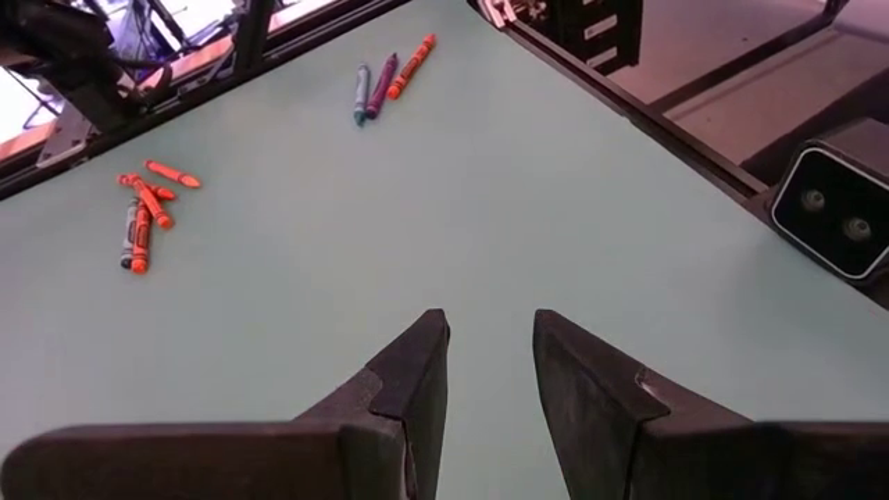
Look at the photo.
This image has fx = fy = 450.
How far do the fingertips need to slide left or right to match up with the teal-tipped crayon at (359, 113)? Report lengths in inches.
3.2 inches to the left
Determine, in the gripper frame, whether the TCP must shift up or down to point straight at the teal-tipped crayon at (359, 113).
Up
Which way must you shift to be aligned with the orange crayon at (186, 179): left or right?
Left
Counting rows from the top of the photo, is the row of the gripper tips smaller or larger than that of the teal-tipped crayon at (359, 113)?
Larger
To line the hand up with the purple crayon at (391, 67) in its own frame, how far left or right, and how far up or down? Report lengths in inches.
2.4 inches to the left, 2.9 inches up
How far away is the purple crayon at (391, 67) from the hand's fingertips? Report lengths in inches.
13.1 inches
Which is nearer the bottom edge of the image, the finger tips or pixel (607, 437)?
Pixel (607, 437)
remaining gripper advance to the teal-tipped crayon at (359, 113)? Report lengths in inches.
10.7 inches
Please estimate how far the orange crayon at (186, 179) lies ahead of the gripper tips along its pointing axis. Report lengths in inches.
10.3 inches
